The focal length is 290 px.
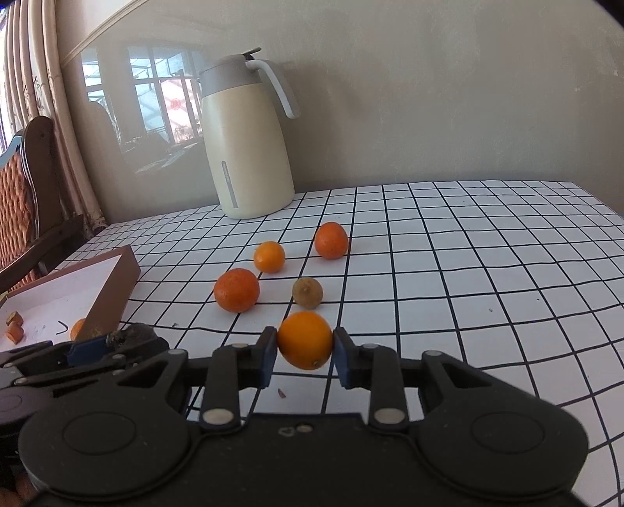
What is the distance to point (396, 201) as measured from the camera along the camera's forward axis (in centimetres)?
41.5

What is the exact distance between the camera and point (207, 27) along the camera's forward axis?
405 mm

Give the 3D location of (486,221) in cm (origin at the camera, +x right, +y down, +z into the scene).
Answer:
(23.0, -5.5, 31.7)

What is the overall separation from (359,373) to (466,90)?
20.60 inches

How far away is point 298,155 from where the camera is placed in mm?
520

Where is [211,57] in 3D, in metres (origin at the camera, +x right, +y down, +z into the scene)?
(-0.184, -0.405, 0.442)

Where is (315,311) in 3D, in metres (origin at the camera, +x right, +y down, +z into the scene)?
(0.008, 0.039, 0.245)

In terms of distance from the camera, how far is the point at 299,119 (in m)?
0.484

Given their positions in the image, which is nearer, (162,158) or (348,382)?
(348,382)

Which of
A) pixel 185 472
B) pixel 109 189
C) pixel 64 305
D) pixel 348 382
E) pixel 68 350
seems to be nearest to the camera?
pixel 185 472

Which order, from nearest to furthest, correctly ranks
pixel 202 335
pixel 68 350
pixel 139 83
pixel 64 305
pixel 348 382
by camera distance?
pixel 348 382 → pixel 68 350 → pixel 202 335 → pixel 64 305 → pixel 139 83

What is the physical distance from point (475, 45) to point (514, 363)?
1.681 ft

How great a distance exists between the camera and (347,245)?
302 millimetres

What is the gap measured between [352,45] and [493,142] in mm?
306

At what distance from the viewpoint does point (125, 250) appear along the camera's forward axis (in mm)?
334

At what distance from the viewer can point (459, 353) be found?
6.84 inches

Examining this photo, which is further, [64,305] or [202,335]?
[64,305]

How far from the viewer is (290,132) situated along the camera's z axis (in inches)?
19.64

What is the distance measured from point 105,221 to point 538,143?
108.8 centimetres

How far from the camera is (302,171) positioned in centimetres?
53.3

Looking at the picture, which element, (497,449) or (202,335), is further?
(202,335)

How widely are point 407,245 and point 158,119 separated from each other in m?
0.578
